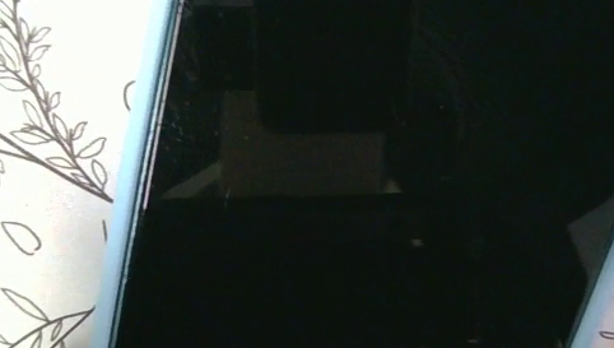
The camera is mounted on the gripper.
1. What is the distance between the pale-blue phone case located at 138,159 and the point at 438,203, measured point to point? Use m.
It comes to 0.049 meters.
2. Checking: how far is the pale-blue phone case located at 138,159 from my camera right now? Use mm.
Approximately 89 millimeters.
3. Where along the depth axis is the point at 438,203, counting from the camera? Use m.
Depth: 0.090 meters.
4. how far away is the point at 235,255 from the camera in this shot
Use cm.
9.1 centimeters.
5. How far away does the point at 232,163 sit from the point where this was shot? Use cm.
8.8 centimeters, roughly.
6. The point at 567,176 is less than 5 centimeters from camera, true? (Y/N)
N
